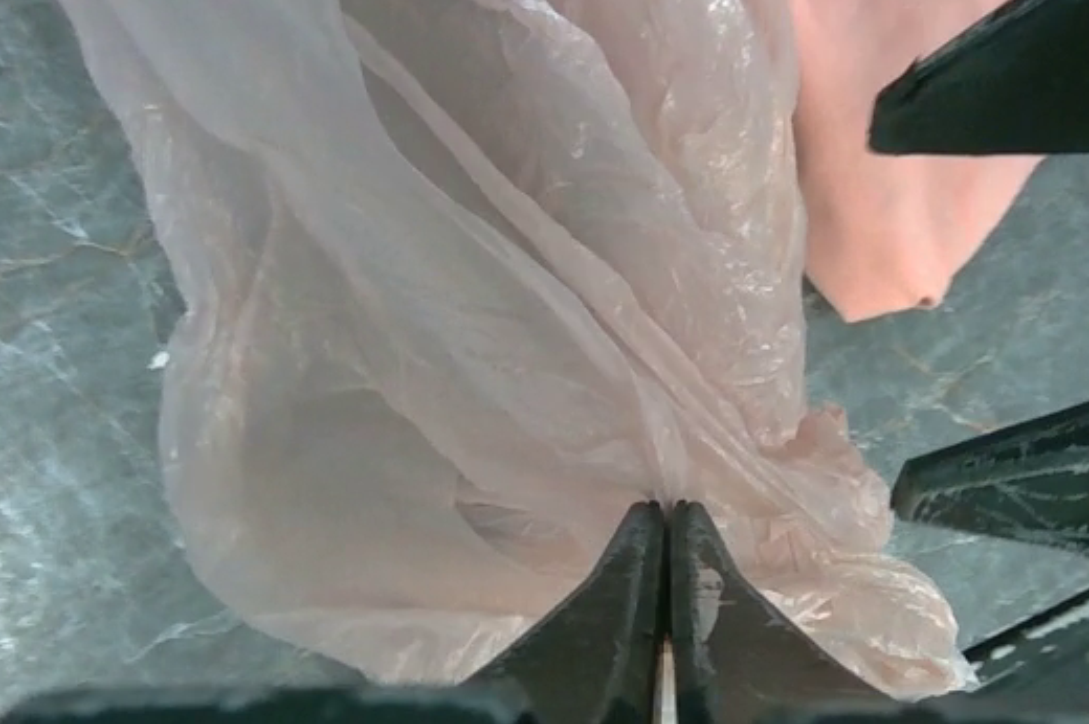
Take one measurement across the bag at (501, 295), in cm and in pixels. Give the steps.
Physical span ≈ 14.4 cm
Edge pixels: (165, 380), (803, 219)
Span in the image = √((803 - 165)² + (380 - 219)²) = 658 px
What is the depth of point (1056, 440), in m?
0.122
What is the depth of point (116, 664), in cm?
20.9
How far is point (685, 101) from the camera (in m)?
0.172
